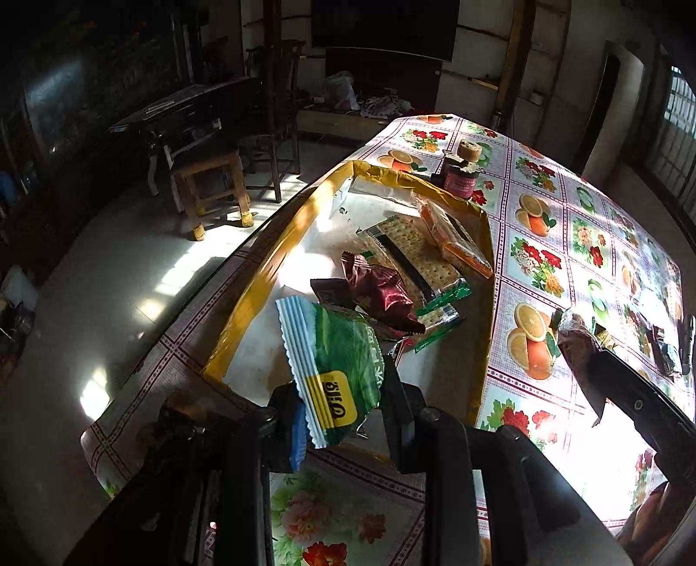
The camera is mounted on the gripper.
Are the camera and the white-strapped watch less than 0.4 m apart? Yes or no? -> No white-strapped watch in view
What is the distance between the spot at pixel (568, 385) and the spot at pixel (410, 122), measured point to point? -> 0.588 m
Is the camera closer to the spot at pixel (394, 238) than to the dark red wrapper? Yes or no? -> No
At which pixel can you see the orange-edged biscuit pack, and how far away, in metres? -> (452, 235), 0.221 m
